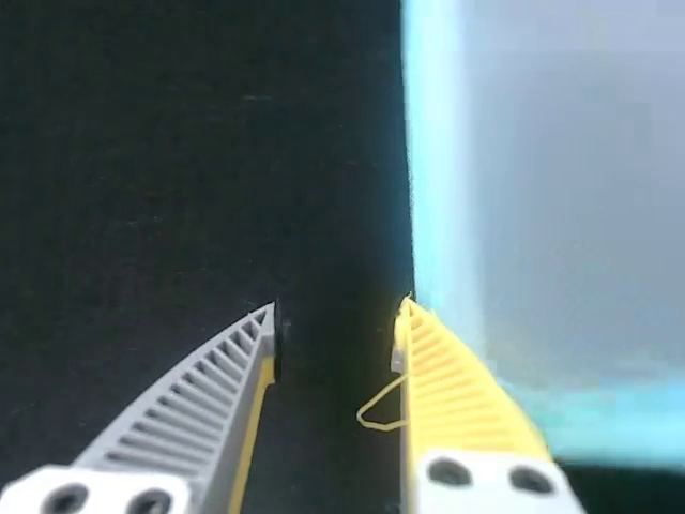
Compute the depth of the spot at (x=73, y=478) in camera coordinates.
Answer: 0.071 m
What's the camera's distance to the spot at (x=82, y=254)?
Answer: 0.170 m
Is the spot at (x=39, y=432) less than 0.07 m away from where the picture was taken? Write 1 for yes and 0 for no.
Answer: 0
